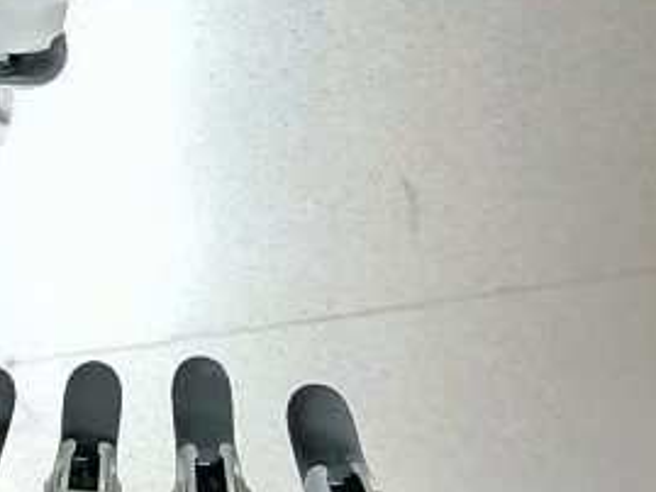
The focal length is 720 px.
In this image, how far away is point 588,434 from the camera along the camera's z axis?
0.62m

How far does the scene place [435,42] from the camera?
0.55m

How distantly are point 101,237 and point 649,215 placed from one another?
394mm

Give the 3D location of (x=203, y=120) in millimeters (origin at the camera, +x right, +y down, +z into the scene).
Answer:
(-84, -88, 508)

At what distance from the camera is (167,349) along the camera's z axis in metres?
0.51

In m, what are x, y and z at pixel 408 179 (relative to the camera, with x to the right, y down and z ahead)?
(0.053, -0.047, 0.558)

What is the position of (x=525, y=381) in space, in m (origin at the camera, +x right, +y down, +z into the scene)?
(0.140, 0.102, 0.601)

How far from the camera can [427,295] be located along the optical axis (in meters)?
0.57

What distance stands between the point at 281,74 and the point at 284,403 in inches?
9.29

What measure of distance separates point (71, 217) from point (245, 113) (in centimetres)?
14.1

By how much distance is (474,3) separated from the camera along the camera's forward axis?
559mm

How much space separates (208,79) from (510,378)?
0.32 metres

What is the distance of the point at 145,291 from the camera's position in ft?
1.65

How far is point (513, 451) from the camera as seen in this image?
1.983ft

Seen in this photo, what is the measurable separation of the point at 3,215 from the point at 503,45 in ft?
1.20

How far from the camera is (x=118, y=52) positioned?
0.48 m

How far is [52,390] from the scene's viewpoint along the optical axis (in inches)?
19.05

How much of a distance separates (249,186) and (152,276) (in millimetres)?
94
